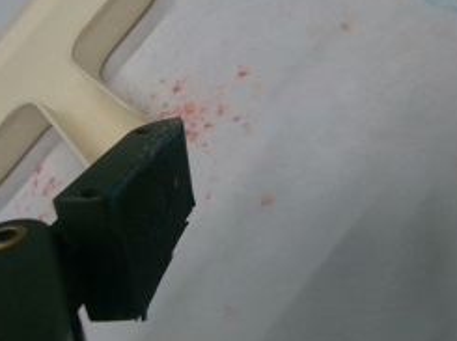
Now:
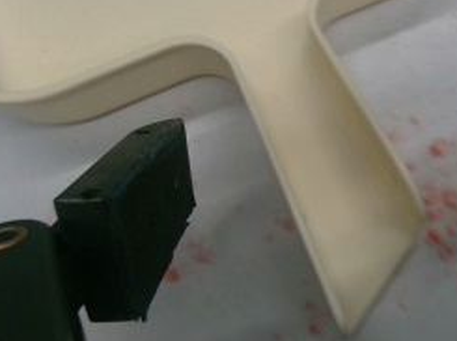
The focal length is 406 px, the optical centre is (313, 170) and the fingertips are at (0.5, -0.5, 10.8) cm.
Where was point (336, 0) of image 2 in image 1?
[92, 45]
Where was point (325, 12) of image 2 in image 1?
[87, 55]
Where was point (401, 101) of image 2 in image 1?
[164, 93]
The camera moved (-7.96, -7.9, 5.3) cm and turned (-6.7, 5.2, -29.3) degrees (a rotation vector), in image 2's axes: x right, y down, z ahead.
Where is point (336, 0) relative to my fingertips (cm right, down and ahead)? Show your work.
Same point in image 1: (92, 45)
Lens distortion: small
With the camera's turn undone = (92, 45) rotated by (6.7, -5.2, 29.3) degrees = (142, -130)
Parallax in x = 142 − 336 = -194 px
Pixels from centre = 142 − 313 = -171 px
Depth = (focal length × move right − pixels from centre × move ahead) / parallax = (406 × (-7.96) − (-171) × 5.3) / (-194) = (-3231.76 − (-906.3)) / (-194) = -2325.46 / (-194) = 12.0 cm
Right of the camera = (x − centre x) × depth / focal length = (336 − 313) × 12.0 / 406 = 0.7 cm
Down from the camera = (y − centre y) × depth / focal length = (0 − 170) × 12.0 / 406 = -5.0 cm
From the fingertips = (right, down, depth) − fingertips = (0.7, -5.0, 12.0) − (0.5, -0.5, 10.8) = (0.2, -4.5, 1.2) cm
Would closing now pinch that exact spot? no
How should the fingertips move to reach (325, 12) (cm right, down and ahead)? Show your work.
Same point in image 1: (87, 55)
Lens distortion: small
With the camera's turn undone = (87, 55) rotated by (6.7, -5.2, 29.3) degrees = (132, -122)
Parallax in x = 132 − 325 = -193 px
Pixels from centre = 132 − 313 = -181 px
Depth = (focal length × move right − pixels from centre × move ahead) / parallax = (406 × (-7.96) − (-181) × 5.3) / (-193) = (-3231.76 − (-959.3)) / (-193) = -2272.46 / (-193) = 11.8 cm
Right of the camera = (x − centre x) × depth / focal length = (325 − 313) × 11.8 / 406 = 0.3 cm
Down from the camera = (y − centre y) × depth / focal length = (12 − 170) × 11.8 / 406 = -4.6 cm
From the fingertips = (right, down, depth) − fingertips = (0.3, -4.6, 11.8) − (0.5, -0.5, 10.8) = (-0.2, -4.1, 1.0) cm
Would closing now pinch that exact spot? no
